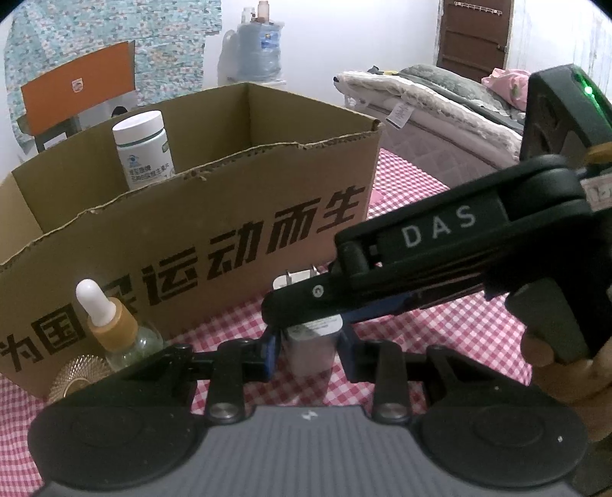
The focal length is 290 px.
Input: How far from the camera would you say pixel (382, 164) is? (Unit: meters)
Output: approx. 0.365 meters
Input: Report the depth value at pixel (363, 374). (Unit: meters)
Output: approx. 0.101 meters
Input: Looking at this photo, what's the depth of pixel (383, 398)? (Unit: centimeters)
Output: approx. 6.7 centimeters
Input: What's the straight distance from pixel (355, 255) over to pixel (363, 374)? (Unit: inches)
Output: approx. 1.8 inches
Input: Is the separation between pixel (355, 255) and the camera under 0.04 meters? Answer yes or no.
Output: no
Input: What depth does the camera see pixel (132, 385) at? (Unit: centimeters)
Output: approx. 6.4 centimeters
